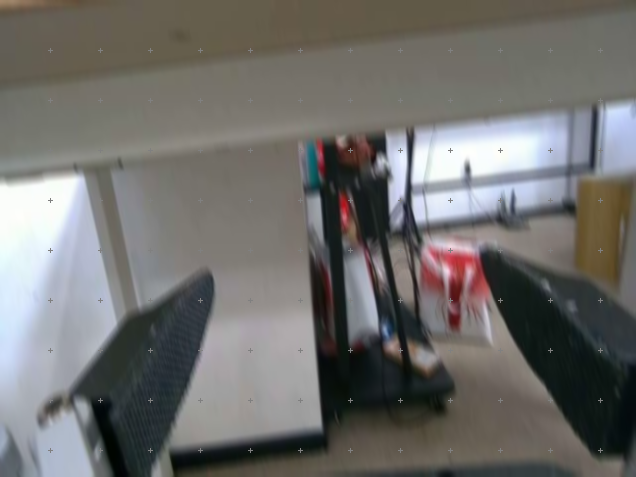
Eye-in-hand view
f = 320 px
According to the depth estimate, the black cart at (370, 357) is 1.21 m from the camera.
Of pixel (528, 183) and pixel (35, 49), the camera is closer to pixel (35, 49).
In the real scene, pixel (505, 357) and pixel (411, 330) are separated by 0.37 m, point to point.
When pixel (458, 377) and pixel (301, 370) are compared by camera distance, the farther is pixel (458, 377).
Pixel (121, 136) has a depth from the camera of 0.25 m.
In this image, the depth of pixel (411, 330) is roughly 1.31 m.
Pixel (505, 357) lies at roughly 1.27 m from the camera.
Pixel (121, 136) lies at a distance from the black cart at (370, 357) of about 1.09 m.
